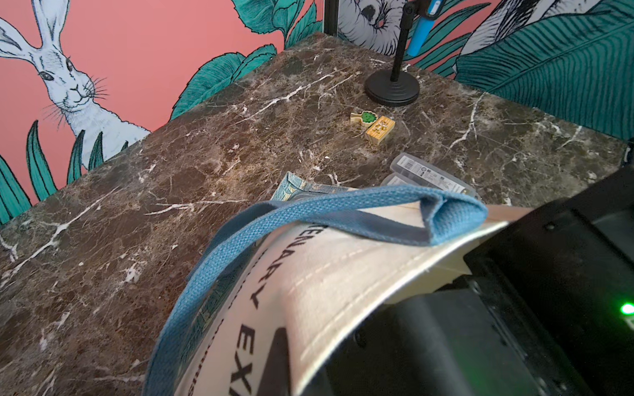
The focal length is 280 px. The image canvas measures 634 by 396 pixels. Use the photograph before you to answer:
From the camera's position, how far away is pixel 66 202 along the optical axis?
452 millimetres

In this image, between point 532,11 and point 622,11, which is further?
point 532,11

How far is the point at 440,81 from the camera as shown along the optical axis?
65.4 centimetres

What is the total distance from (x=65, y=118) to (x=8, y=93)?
0.242 ft

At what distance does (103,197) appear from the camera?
0.459 metres

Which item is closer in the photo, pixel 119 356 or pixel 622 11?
pixel 119 356

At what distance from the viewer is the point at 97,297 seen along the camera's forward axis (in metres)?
0.365

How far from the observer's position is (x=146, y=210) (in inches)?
17.56

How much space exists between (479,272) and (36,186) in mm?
633

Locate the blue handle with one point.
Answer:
(332, 208)

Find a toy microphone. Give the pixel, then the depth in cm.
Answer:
(431, 15), 51.3 cm

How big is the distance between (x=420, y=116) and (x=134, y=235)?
0.564 m

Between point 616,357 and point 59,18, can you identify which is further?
point 59,18

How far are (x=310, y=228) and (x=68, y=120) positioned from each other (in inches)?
21.00

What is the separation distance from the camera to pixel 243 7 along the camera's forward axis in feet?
1.935

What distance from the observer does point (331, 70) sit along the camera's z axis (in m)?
0.685

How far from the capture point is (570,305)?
4.30 inches

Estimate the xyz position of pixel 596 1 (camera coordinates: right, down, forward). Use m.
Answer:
(0.498, -0.332, 0.530)

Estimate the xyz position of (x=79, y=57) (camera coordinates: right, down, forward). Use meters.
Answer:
(-0.378, -0.209, 0.402)
